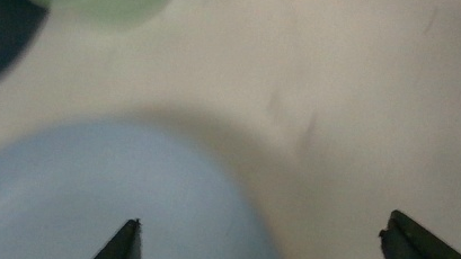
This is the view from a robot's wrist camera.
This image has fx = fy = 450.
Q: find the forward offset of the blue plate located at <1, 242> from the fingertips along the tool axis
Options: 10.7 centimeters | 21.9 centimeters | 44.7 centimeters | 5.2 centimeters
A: 10.7 centimeters
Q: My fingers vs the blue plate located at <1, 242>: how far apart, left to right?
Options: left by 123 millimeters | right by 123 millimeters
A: left by 123 millimeters
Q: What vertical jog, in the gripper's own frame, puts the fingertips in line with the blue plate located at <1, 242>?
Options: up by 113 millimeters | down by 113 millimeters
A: down by 113 millimeters
